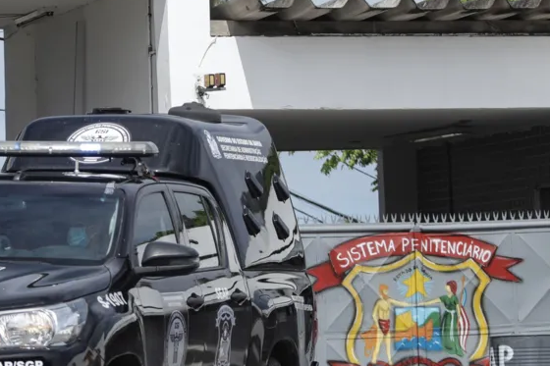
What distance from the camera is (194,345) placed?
1017cm

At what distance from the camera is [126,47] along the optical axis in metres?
16.8

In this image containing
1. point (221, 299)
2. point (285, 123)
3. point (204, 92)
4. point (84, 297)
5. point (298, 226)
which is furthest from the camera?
point (285, 123)

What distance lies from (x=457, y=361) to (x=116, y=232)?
6.94 meters

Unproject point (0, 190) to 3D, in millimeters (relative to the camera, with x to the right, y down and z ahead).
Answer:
(-1666, 47, 9941)

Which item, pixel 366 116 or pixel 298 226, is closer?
pixel 298 226

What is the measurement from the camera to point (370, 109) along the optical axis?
16.5m

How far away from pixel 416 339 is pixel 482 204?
216 inches

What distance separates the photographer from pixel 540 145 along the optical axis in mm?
19304

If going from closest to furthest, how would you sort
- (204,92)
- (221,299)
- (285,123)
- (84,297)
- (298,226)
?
(84,297) < (221,299) < (298,226) < (204,92) < (285,123)

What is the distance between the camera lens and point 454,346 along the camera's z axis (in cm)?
1580

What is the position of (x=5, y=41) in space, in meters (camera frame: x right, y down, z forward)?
(-3.36, -1.76, 20.41)

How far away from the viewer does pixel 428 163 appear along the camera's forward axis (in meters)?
22.2

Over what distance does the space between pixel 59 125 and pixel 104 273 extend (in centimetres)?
323

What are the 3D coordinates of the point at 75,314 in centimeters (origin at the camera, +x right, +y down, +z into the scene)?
(-106, 70, 872)

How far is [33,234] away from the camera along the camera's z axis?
9.63 m

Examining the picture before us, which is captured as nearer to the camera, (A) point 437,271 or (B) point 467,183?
(A) point 437,271

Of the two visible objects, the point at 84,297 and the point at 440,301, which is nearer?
the point at 84,297

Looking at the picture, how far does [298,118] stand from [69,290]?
880 cm

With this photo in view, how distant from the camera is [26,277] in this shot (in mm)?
8882

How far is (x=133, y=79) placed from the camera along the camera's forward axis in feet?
54.8

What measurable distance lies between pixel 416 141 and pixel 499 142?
1590 mm

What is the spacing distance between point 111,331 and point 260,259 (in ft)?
9.55
